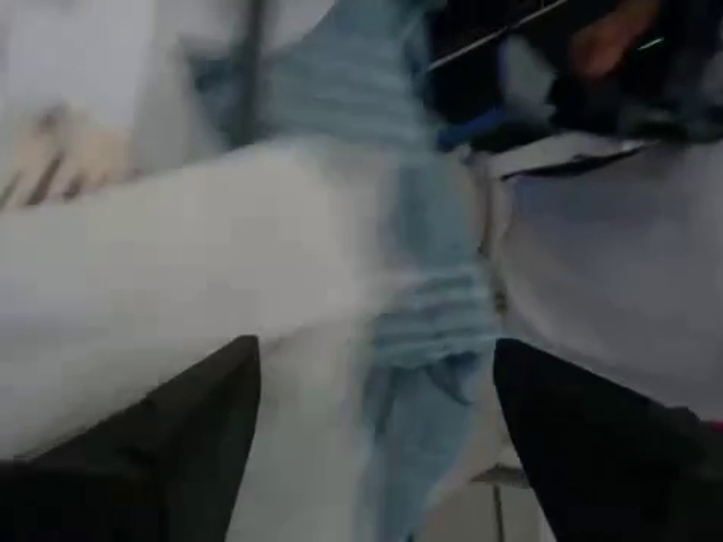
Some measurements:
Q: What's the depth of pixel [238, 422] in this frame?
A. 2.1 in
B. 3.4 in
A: B
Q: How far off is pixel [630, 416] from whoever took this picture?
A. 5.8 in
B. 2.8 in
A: B
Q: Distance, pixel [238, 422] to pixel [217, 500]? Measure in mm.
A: 14 mm
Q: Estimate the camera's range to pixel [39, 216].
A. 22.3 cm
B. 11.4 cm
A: B
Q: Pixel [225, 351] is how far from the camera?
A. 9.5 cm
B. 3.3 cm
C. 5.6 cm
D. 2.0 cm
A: A
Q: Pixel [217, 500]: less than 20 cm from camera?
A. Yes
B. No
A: A
